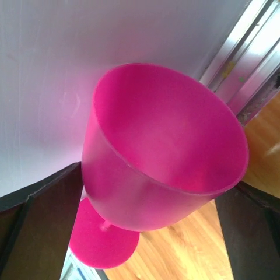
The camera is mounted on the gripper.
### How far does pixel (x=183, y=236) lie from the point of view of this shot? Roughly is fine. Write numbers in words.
One hundred ninety-three millimetres

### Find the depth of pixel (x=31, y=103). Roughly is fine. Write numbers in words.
One hundred two millimetres

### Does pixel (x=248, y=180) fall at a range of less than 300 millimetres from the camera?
Yes

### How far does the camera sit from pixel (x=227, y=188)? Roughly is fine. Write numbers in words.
Ninety-two millimetres

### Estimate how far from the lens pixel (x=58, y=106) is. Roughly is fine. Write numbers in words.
One hundred fourteen millimetres

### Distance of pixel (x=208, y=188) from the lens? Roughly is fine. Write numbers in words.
One hundred nineteen millimetres

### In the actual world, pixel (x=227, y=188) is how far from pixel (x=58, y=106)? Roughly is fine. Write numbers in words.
Eighty-seven millimetres

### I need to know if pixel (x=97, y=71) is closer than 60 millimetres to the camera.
No

